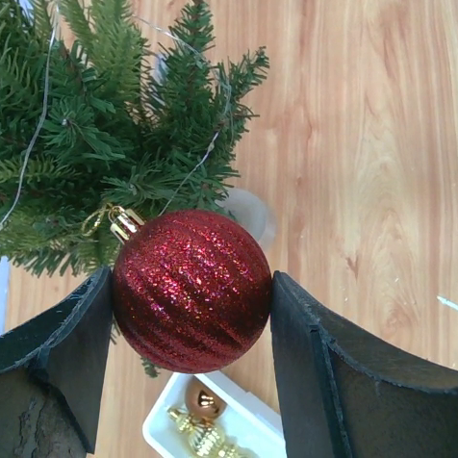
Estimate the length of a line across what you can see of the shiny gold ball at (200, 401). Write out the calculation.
Actual size ≈ 4.2 cm
Opposite edges: (187, 390), (217, 416)
Size in pixels = sqrt((217 - 187)^2 + (416 - 390)^2) = 40 px
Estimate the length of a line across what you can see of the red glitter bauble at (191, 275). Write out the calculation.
Actual size ≈ 5.3 cm
Opposite edges: (190, 210), (194, 372)
Size in pixels = sqrt((194 - 190)^2 + (372 - 210)^2) = 162 px
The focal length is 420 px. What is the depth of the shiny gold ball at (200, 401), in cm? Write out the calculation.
Depth = focal length * actual size / size in pixels = 420 * 4.2 / 40 = 44.1 cm
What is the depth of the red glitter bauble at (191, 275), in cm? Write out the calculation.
Depth = focal length * actual size / size in pixels = 420 * 5.3 / 162 = 13.7 cm
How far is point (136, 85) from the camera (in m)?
0.195
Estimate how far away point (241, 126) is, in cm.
22.0
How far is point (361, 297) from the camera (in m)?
0.436
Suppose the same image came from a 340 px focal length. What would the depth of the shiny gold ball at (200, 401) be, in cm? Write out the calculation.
Depth = focal length * actual size / size in pixels = 340 * 4.2 / 40 = 35.7 cm
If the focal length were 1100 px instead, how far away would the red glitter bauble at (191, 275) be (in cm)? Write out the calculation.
Depth = focal length * actual size / size in pixels = 1100 * 5.3 / 162 = 36.0 cm
